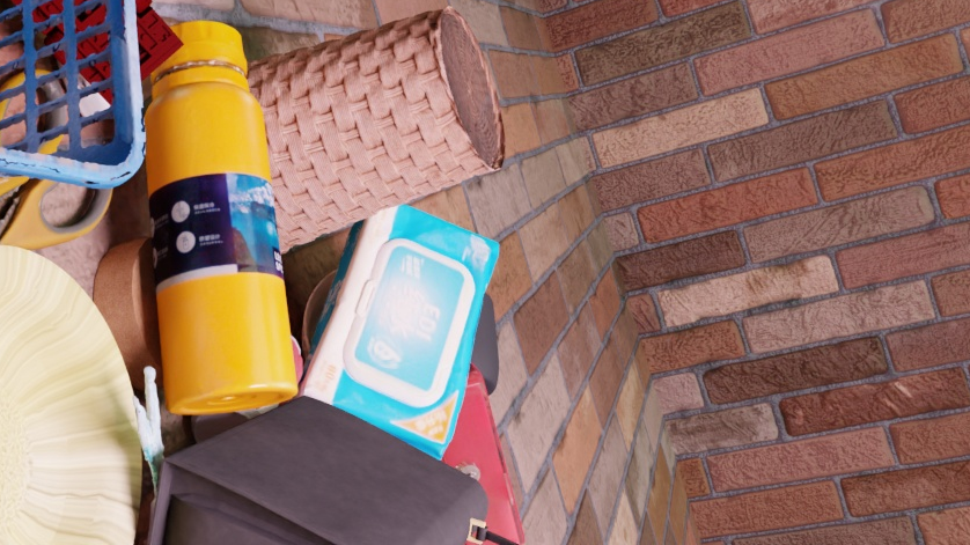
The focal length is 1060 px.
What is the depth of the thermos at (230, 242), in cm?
64.9
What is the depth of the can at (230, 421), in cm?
70.5
